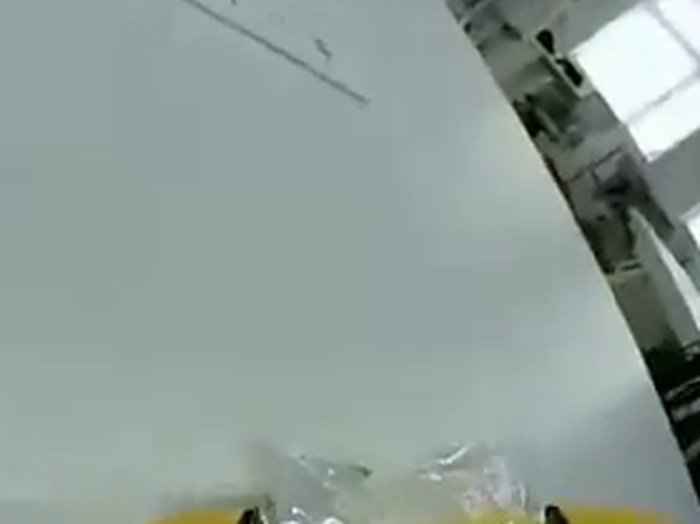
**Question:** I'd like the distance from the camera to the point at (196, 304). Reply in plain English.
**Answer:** The depth at the point at (196, 304) is 16.0 cm.

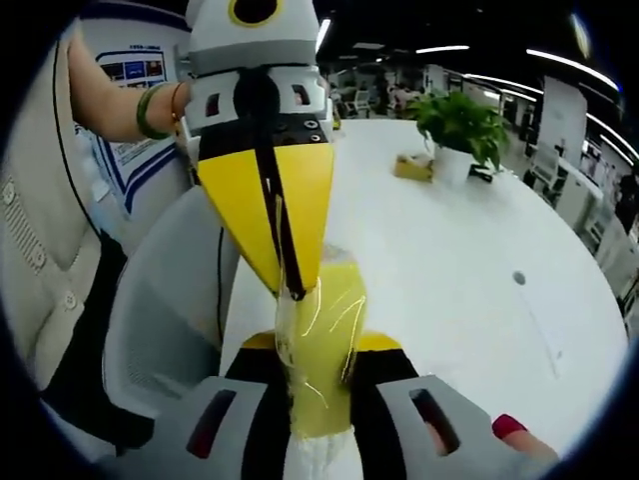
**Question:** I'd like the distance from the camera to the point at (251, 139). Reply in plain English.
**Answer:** The depth at the point at (251, 139) is 6.8 cm.

